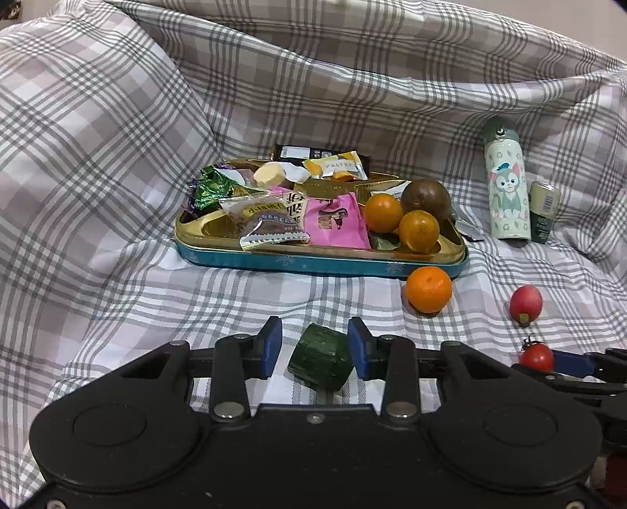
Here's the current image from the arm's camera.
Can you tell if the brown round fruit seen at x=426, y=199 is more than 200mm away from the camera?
Yes.
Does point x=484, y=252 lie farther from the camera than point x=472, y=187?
No.
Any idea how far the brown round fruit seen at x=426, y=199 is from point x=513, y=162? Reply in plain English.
Around 190mm, point to point.
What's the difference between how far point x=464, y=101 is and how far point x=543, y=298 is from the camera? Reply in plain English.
Around 56mm deeper.
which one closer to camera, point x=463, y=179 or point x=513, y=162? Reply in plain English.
That's point x=513, y=162.
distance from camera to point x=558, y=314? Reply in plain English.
Around 242mm.
